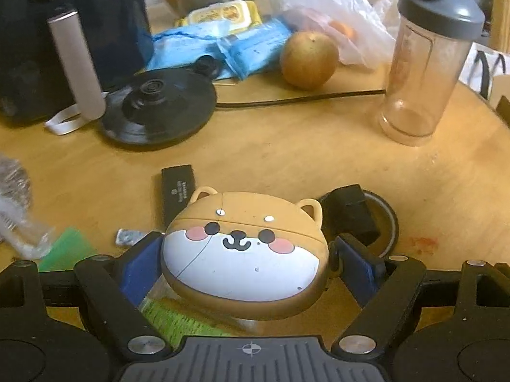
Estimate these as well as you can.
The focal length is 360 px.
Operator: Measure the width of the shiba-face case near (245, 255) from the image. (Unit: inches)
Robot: I'd estimate 2.5 in.
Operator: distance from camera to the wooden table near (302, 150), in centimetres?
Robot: Approximately 38.5 cm.
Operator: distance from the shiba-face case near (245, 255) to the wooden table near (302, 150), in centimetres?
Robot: Approximately 27.1 cm.
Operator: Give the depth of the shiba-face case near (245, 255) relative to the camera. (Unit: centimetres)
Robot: It's 12.3 cm away.
